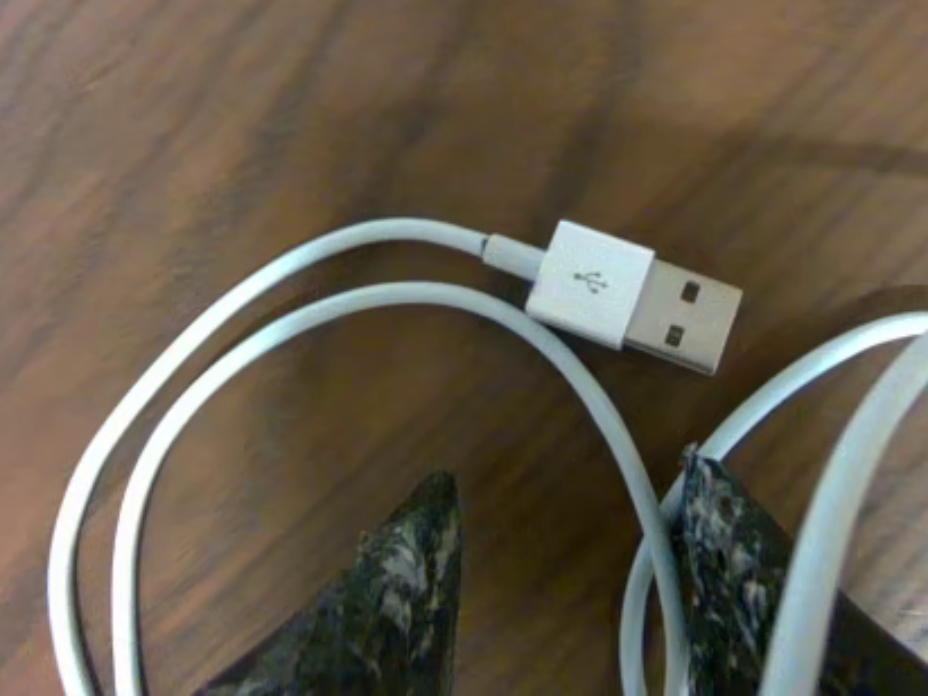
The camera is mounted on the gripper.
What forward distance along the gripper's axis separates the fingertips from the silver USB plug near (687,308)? Along where the gripper points, the separation between its tips and the silver USB plug near (687,308) is 1.4 cm.
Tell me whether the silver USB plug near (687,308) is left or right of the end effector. Relative to my fingers, the silver USB plug near (687,308) is on my right.
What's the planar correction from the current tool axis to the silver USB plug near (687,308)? The in-plane displacement from the gripper axis to the silver USB plug near (687,308) amounts to 1.6 cm right and 2.9 cm up.
